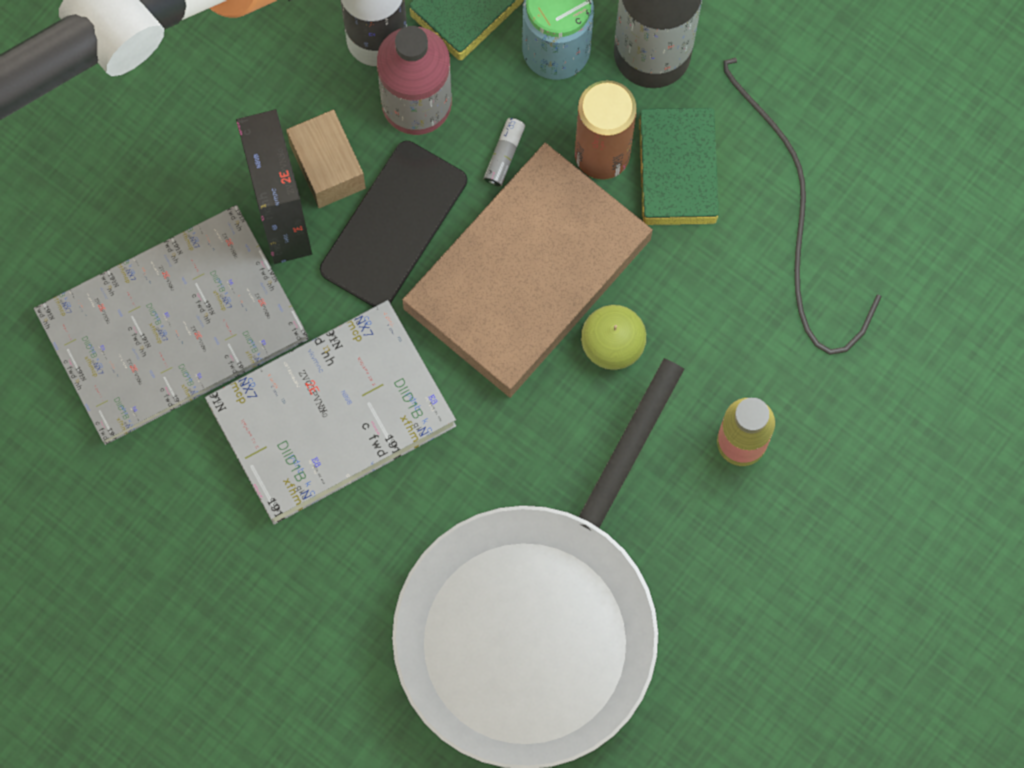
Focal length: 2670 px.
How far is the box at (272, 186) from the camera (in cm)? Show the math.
Physical span ≈ 3.6 cm
Opposite edges: (255, 191), (294, 181)
Span in pixels = √((294 - 255)² + (191 - 181)²) = 40 px
Distance from the camera = focal length × physical span / span in pixels = 2670 × 3.6 / 40 = 240.3 cm
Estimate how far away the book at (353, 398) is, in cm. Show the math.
Physical span ≈ 19.3 cm
Opposite edges: (240, 460), (422, 362)
Span in pixels = √((422 - 240)² + (460 - 362)²) = 207 px
Distance from the camera = focal length × physical span / span in pixels = 2670 × 19.3 / 207 = 248.9 cm
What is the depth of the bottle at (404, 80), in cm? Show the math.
Physical span ≈ 6.6 cm
Opposite edges: (379, 82), (450, 78)
Span in pixels = √((450 - 379)² + (82 - 78)²) = 71 px
Distance from the camera = focal length × physical span / span in pixels = 2670 × 6.6 / 71 = 248.2 cm
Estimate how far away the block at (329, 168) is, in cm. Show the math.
Physical span ≈ 8.0 cm
Opposite edges: (308, 120), (343, 197)
Span in pixels = √((343 - 308)² + (197 - 120)²) = 85 px
Distance from the camera = focal length × physical span / span in pixels = 2670 × 8.0 / 85 = 251.3 cm
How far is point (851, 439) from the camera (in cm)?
250.9
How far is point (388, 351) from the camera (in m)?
2.502
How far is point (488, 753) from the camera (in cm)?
240.1
